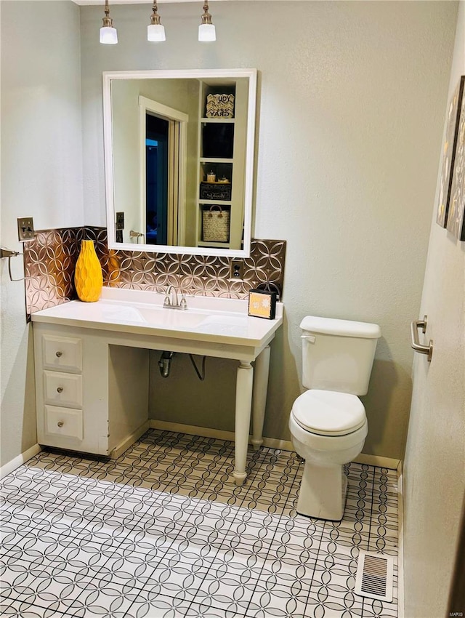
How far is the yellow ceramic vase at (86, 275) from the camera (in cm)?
313.7
